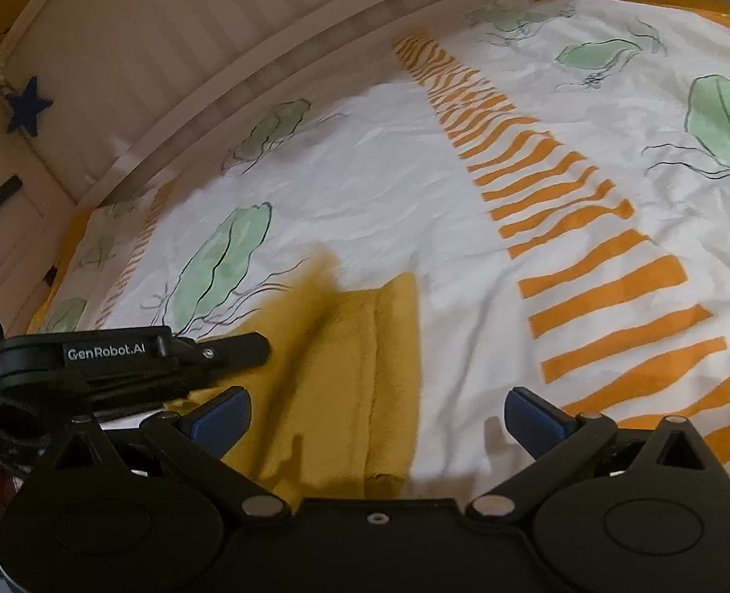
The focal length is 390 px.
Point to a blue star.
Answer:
(30, 108)

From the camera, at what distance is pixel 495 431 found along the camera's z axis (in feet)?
0.581

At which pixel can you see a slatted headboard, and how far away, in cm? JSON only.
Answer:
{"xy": [191, 35], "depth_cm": 92.7}

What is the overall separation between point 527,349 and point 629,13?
546mm

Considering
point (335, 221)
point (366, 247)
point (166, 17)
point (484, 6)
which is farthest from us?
point (166, 17)

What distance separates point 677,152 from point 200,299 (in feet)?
1.835

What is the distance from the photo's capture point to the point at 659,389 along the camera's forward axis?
0.446 feet

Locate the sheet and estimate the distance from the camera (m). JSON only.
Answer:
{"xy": [376, 177], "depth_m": 0.442}

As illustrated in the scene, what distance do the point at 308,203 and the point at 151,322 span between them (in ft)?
1.101

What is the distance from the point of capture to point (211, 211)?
764 millimetres

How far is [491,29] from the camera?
0.613m

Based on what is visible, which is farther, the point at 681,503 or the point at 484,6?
the point at 484,6

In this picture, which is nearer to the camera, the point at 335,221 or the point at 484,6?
the point at 335,221

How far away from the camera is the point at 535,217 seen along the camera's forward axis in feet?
0.852

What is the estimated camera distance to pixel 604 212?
218 millimetres

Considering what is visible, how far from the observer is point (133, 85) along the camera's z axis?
1004mm

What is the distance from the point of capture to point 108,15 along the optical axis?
81.9 centimetres

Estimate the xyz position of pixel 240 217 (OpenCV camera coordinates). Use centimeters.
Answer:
(-20.6, -13.0, 62.2)

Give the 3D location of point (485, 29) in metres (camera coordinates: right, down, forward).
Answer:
(0.234, -0.533, 0.625)

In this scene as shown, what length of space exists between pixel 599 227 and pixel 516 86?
319mm
